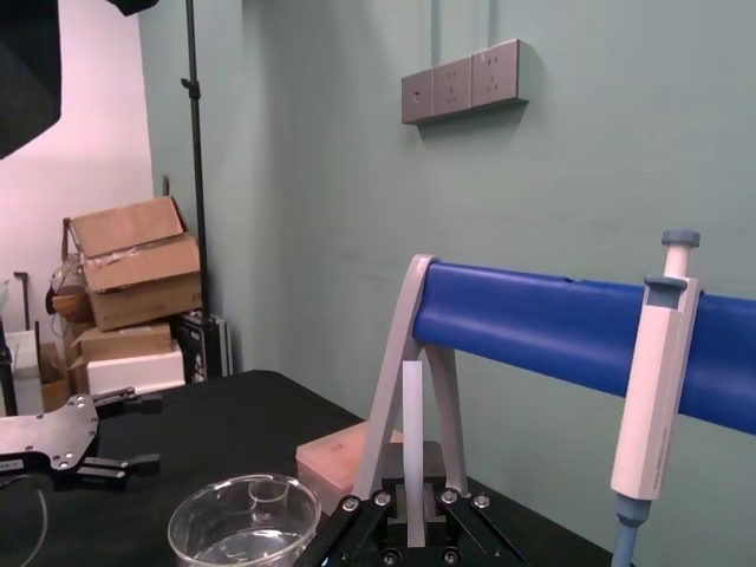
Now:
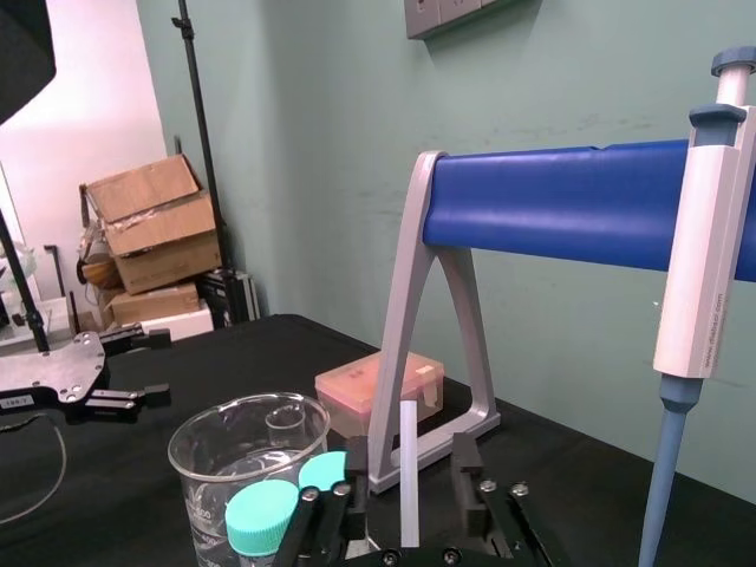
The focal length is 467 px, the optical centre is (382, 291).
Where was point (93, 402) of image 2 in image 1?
[85, 469]
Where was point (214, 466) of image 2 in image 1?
[205, 542]
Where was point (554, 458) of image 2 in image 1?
[520, 543]
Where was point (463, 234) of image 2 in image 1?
[451, 336]
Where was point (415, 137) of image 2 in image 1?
[404, 211]
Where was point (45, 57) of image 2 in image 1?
[52, 102]
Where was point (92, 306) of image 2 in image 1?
[57, 338]
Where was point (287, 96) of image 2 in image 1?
[282, 155]
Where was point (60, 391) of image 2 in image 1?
[53, 457]
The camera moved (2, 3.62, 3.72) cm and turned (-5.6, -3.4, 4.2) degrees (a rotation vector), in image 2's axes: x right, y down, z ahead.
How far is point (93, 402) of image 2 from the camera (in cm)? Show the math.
Same point in image 1: (85, 469)
Lens distortion: small
Without the rotation = (85, 469) rotated by (5.6, 3.4, -4.2) degrees = (142, 432)
Disparity in x = 142 - 93 = 49 px
Pixels from centre = 142 - 382 = -240 px
Depth = (focal length * move right - pixels from centre * move ahead) / disparity = (467 * 2 - (-240) * 3.72) / 49 = (934 - (-892.8)) / 49 = 1826.8 / 49 = 37.3 cm
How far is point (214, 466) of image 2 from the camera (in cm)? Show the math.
Same point in image 1: (205, 542)
Lens distortion: small
Without the rotation = (205, 542) rotated by (5.6, 3.4, -4.2) degrees = (259, 492)
Disparity in x = 259 - 214 = 45 px
Pixels from centre = 259 - 382 = -123 px
Depth = (focal length * move right - pixels from centre * move ahead) / disparity = (467 * 2 - (-123) * 3.72) / 45 = (934 - (-457.56)) / 45 = 1391.56 / 45 = 30.9 cm
